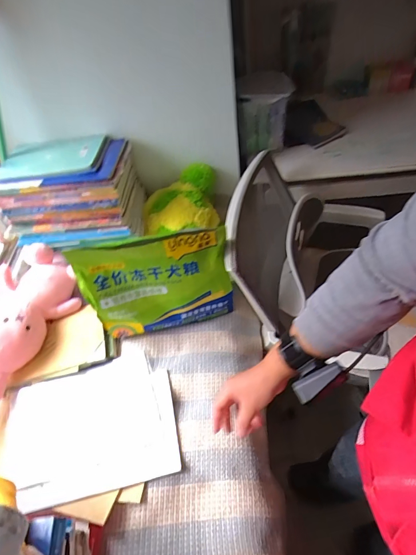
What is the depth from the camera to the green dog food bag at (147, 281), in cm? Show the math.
Opposite edges: (82, 295), (227, 272)
Real span across the view: about 32.0 cm
Apparent span = sqrt((227 - 82)^2 + (295 - 272)^2) = 147 px
Focal length: about 340 px
Distance = focal length * real span / apparent span = 340 * 32.0 / 147 = 74.0 cm
